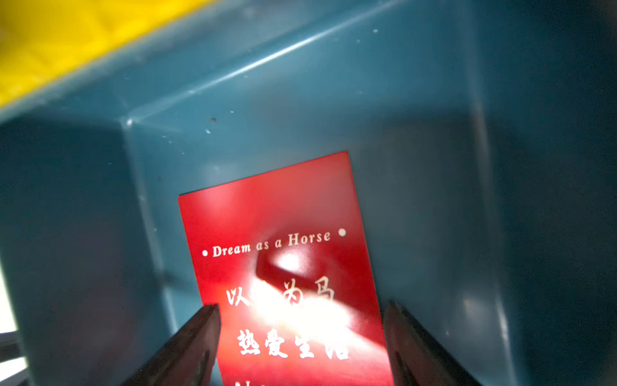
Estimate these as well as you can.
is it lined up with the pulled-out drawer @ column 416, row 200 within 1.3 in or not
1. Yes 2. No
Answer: 2
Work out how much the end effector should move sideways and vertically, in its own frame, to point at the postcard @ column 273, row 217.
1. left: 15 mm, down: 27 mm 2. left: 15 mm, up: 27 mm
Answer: 2
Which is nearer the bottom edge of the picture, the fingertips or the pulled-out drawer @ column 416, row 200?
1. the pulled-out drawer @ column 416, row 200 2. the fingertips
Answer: 2
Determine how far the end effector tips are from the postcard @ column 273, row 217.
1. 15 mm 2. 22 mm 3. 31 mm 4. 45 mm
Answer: 4
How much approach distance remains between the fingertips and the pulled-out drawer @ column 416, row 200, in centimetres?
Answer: 1.9 cm
